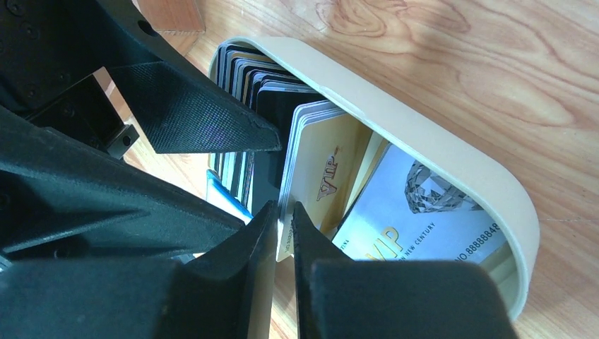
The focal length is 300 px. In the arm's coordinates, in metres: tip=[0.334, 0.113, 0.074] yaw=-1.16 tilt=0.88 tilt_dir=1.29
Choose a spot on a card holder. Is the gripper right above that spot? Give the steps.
Card holder: pixel (460, 164)
Spot straight below the gripper: (284, 207)
Error right in the picture: about 0.068 m
Error up in the picture: about 0.033 m
Picture right, in the arm's axes = (cos(yaw), sin(yaw)) = (cos(-1.16), sin(-1.16)) = (0.399, -0.917)
Picture up, in the arm's axes = (-sin(yaw), cos(yaw)) = (0.917, 0.399)
Move = error right * picture right + error up * picture up = 0.068 * (0.399, -0.917) + 0.033 * (0.917, 0.399) = (0.057, -0.049) m
Target = tip + move = (0.334, 0.113) + (0.057, -0.049) = (0.391, 0.064) m
Length of the move = sqrt(0.057^2 + (-0.049)^2) = 0.075 m
Lined up (within 0.02 m)? 0.075 >= 0.02, so no
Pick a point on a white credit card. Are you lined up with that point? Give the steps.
White credit card: pixel (414, 220)
Spot straight below the gripper: (284, 207)
Error right in the picture: about 0.055 m
Error up in the picture: about 0.003 m
Picture right, in the arm's axes = (cos(yaw), sin(yaw)) = (cos(-1.16), sin(-1.16)) = (0.399, -0.917)
Picture up, in the arm's axes = (-sin(yaw), cos(yaw)) = (0.917, 0.399)
Move = error right * picture right + error up * picture up = 0.055 * (0.399, -0.917) + 0.003 * (0.917, 0.399) = (0.025, -0.049) m
Target = tip + move = (0.334, 0.113) + (0.025, -0.049) = (0.359, 0.064) m
Length of the move = sqrt(0.025^2 + (-0.049)^2) = 0.055 m
Lined up (within 0.02 m)? 0.055 >= 0.02, so no
